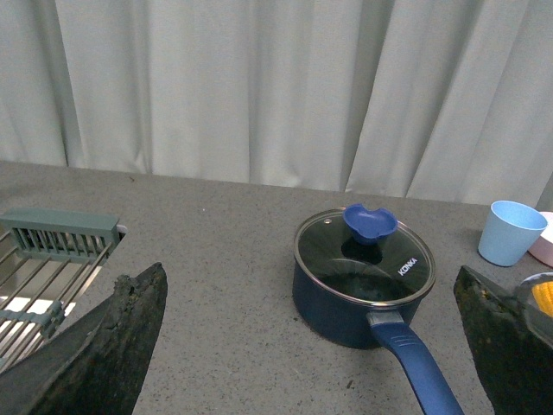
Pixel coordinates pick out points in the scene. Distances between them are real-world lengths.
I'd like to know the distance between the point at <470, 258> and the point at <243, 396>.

42.8 centimeters

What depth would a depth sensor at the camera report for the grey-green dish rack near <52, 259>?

60.0 centimeters

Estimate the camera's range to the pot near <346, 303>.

35.5 centimeters

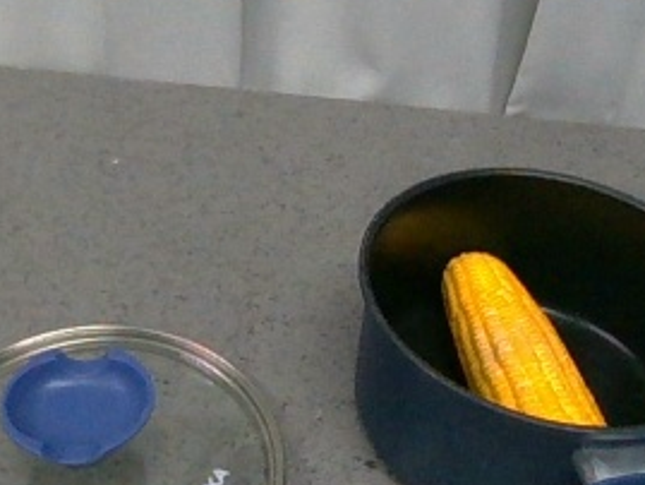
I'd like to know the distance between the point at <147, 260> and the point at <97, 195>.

7.3 centimeters

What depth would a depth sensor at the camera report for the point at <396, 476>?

43.3 centimeters

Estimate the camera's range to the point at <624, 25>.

65.7 centimeters

